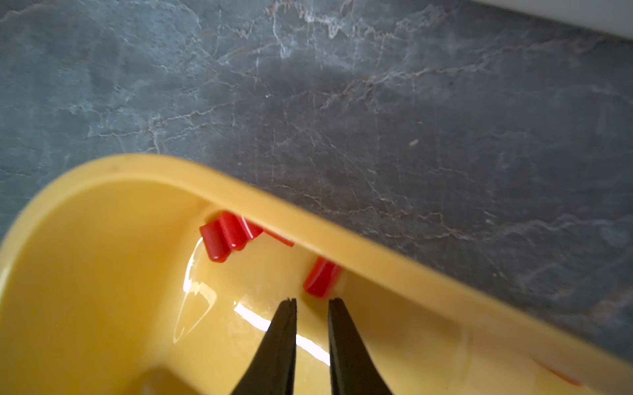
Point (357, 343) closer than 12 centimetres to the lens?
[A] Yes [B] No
A
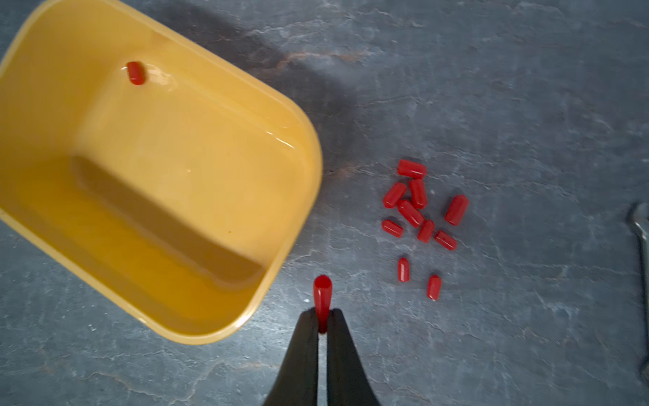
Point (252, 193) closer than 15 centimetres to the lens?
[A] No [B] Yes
A
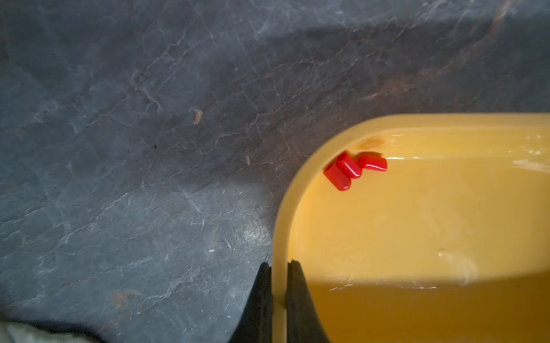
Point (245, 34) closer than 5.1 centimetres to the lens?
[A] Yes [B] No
B
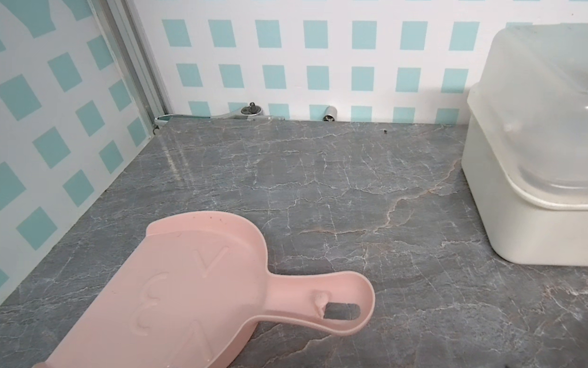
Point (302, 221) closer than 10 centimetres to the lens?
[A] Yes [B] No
B
